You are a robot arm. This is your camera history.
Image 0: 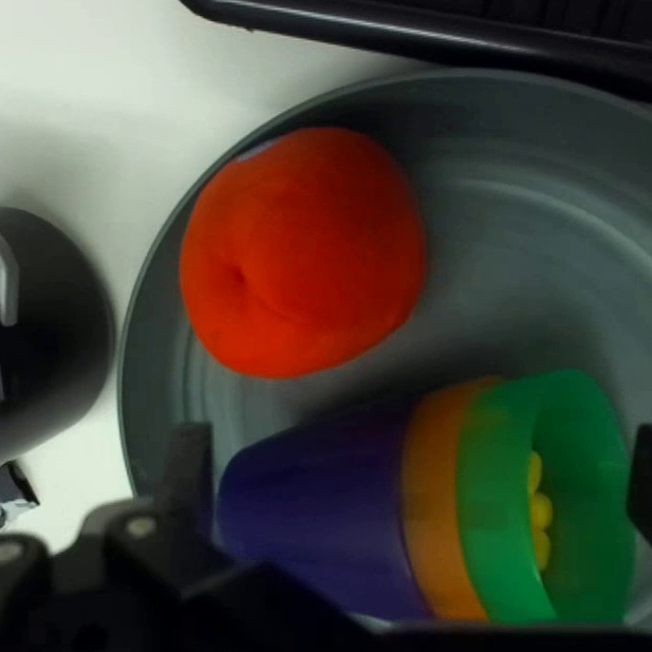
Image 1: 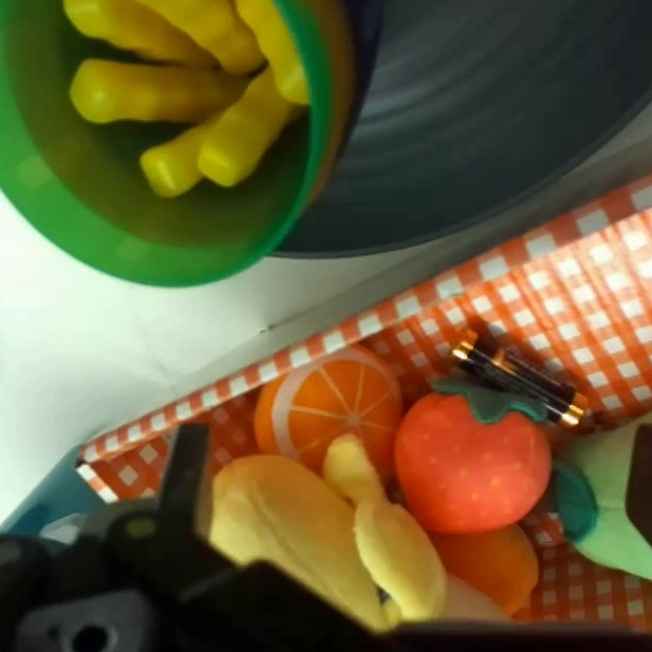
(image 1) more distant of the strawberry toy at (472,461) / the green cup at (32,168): The strawberry toy.
